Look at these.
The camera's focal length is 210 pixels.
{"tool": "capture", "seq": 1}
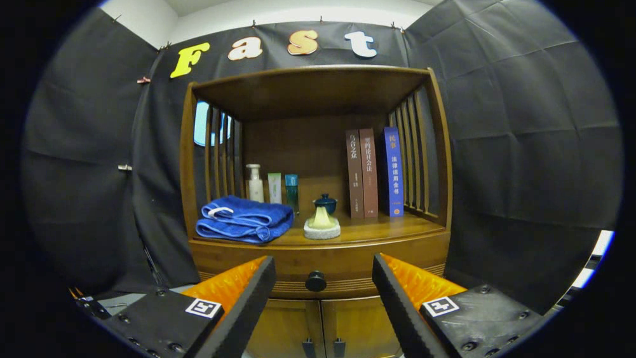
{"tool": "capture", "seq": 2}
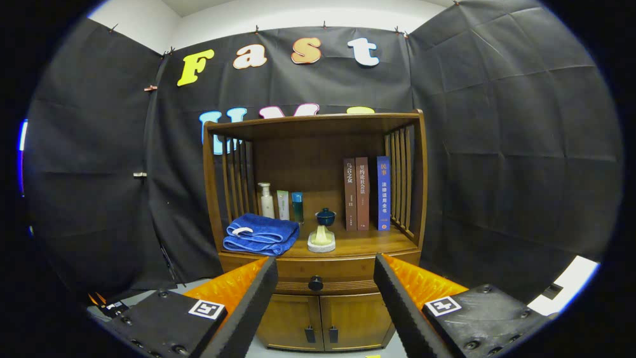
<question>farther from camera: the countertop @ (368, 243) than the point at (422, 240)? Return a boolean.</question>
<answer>true</answer>
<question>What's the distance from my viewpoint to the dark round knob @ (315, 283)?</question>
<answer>approx. 0.444 meters</answer>
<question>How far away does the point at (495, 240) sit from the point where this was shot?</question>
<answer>approx. 0.618 meters</answer>
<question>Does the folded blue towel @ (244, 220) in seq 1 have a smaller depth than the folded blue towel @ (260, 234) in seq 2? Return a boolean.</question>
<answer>true</answer>
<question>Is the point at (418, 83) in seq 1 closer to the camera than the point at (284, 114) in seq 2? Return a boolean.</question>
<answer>true</answer>
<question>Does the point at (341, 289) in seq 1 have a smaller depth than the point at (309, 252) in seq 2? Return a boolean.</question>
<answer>true</answer>
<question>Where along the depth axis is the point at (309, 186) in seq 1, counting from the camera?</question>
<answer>approx. 0.707 meters</answer>
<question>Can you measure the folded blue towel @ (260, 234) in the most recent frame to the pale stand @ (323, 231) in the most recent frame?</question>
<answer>approx. 0.169 meters</answer>
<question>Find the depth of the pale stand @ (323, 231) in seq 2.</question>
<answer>approx. 0.538 meters</answer>
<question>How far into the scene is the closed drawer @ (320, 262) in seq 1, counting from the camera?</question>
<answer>approx. 0.350 meters</answer>
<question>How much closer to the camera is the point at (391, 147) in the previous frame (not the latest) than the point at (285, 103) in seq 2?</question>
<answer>0.586 meters</answer>
